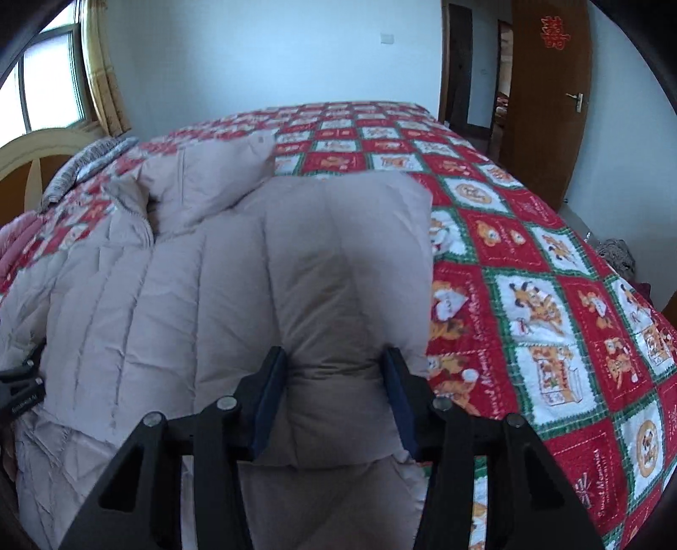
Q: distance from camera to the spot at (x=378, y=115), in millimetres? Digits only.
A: 625
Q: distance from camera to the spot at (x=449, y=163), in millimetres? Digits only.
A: 362
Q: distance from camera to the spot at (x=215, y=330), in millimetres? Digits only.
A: 146
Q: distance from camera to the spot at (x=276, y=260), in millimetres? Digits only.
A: 163
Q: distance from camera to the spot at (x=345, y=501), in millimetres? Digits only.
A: 89
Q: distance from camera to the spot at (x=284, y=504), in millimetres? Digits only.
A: 89
